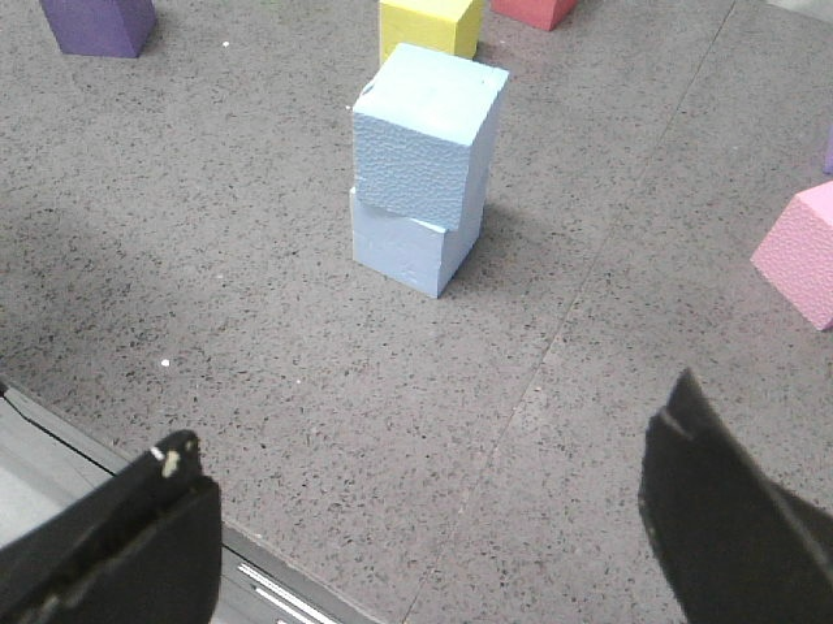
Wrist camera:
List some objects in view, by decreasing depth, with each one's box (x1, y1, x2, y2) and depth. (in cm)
pink block: [752, 182, 833, 330], 37.9 cm
light blue block: [350, 178, 485, 298], 36.0 cm
light blue block: [353, 44, 509, 230], 29.6 cm

